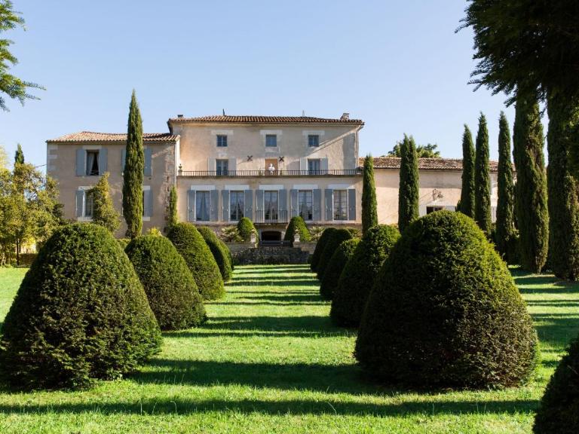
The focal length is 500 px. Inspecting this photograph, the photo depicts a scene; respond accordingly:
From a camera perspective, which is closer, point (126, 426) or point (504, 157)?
point (126, 426)

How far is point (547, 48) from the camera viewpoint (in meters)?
3.20

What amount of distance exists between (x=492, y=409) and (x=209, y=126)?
118ft

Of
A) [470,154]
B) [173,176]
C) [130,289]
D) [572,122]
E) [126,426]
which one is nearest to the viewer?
[126,426]

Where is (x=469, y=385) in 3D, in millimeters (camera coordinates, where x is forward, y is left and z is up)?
(4859, -1717, -1614)

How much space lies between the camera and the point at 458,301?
479 centimetres

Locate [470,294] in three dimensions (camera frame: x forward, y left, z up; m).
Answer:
(4.82, -1.71, -0.74)

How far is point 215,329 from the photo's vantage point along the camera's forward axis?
827cm

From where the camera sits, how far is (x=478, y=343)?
15.6 ft

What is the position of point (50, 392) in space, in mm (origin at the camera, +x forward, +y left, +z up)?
(4709, 2321, -1706)

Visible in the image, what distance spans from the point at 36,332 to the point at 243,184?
104ft

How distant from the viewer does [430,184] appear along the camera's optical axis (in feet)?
123

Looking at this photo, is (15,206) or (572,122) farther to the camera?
(15,206)

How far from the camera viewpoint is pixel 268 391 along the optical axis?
188 inches

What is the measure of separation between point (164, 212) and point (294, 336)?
28.9m

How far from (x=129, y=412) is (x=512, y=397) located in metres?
3.40

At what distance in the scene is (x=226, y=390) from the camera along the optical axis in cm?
478

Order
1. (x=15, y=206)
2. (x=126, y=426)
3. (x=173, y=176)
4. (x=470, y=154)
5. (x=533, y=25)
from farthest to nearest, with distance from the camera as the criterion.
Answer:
(x=173, y=176), (x=470, y=154), (x=15, y=206), (x=126, y=426), (x=533, y=25)

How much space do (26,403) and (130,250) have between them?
414 cm

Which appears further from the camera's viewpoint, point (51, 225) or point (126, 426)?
point (51, 225)

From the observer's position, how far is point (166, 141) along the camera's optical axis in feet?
116

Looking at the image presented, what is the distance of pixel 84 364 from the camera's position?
15.6 feet

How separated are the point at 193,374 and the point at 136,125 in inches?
1053
